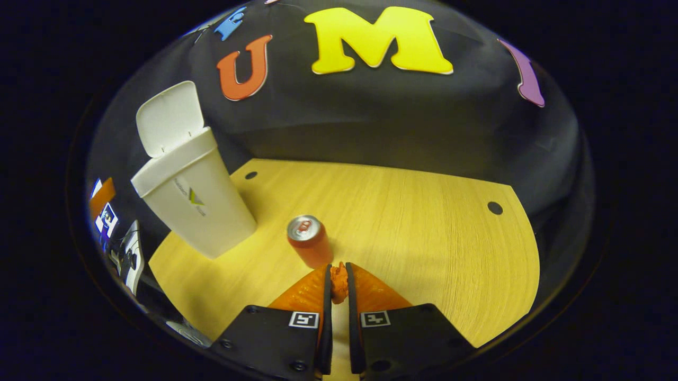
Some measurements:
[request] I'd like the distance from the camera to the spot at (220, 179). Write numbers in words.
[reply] twenty-seven centimetres
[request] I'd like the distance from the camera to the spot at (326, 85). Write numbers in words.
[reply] thirty-seven centimetres
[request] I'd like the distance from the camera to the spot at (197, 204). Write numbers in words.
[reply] twenty-five centimetres
